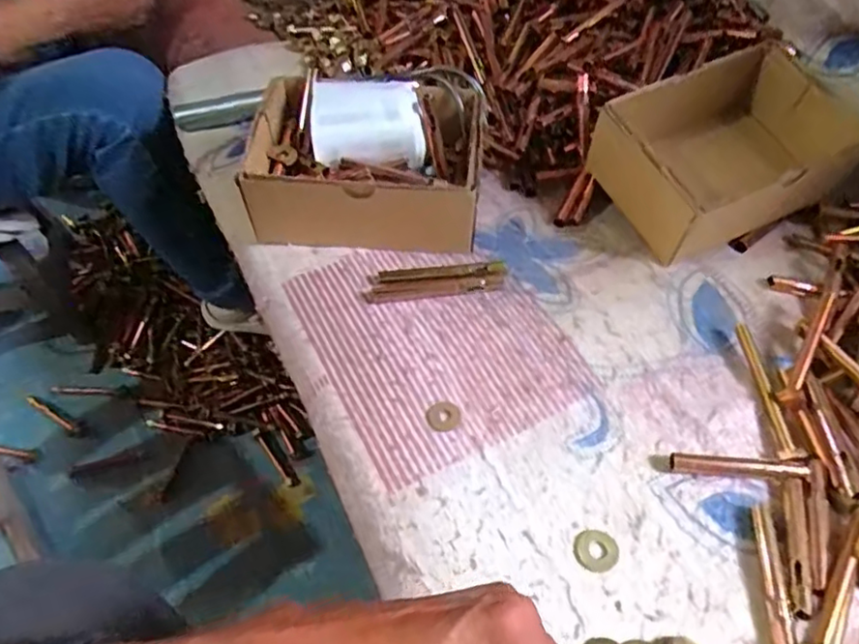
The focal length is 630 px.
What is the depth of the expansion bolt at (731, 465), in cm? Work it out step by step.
Edge pixels: (667, 462), (811, 472)
Real size ≈ 9.3 cm
Apparent size = √((811 − 667)² + (472 − 462)²) = 144 px
Depth = focal length × real size ÷ apparent size = 630 × 9.3 ÷ 144 = 40.7 cm
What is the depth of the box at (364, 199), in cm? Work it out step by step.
Edge pixels: (235, 181), (480, 181)
Real size ≈ 20.6 cm
Apparent size = 480 − 235 = 245 px
Depth = focal length × real size ÷ apparent size = 630 × 20.6 ÷ 245 = 53.0 cm
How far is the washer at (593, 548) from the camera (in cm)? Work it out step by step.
Edge pixels: (573, 551), (619, 551)
Real size ≈ 2.7 cm
Apparent size = 619 − 573 = 46 px
Depth = focal length × real size ÷ apparent size = 630 × 2.7 ÷ 46 = 37.0 cm
